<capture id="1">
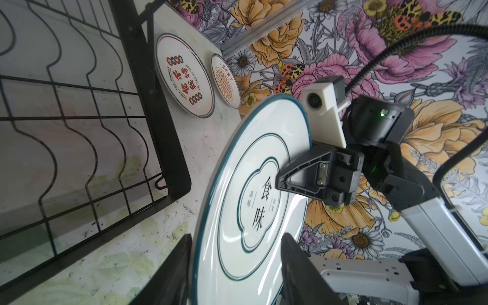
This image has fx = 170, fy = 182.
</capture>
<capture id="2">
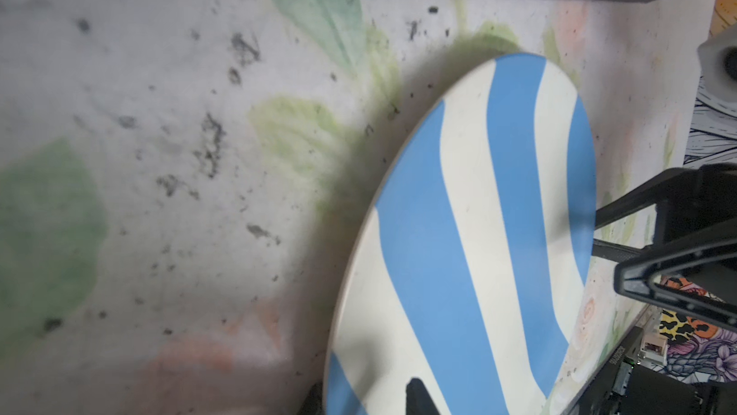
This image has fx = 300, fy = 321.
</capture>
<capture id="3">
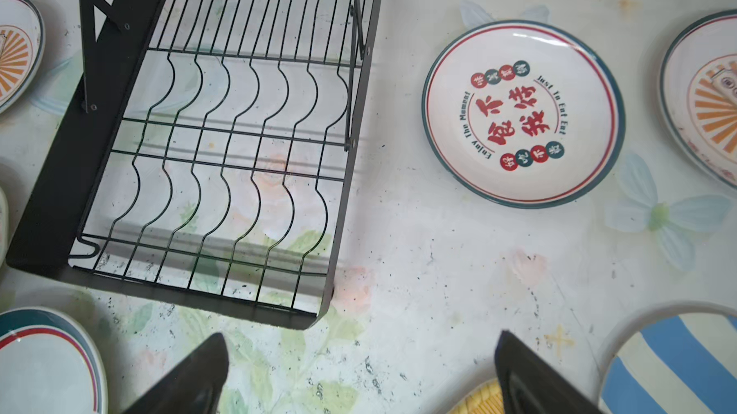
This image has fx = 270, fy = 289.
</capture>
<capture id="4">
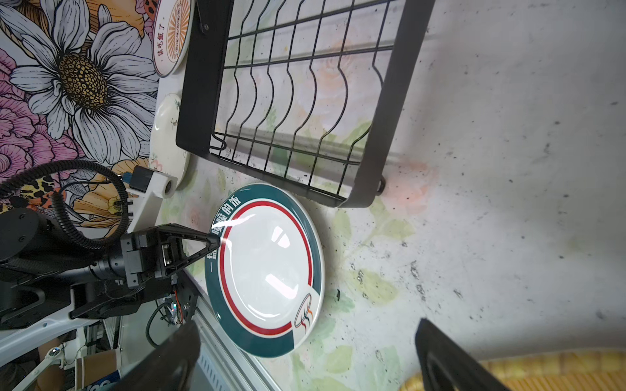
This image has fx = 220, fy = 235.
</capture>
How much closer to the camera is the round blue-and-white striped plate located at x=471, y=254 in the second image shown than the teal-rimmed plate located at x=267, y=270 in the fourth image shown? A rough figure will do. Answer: 7 in
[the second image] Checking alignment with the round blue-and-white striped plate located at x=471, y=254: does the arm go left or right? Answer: right
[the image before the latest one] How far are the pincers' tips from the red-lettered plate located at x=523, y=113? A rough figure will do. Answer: about 12 in
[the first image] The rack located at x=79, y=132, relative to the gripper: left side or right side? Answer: left
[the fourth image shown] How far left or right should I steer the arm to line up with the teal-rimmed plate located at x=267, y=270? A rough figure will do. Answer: left by 2 in
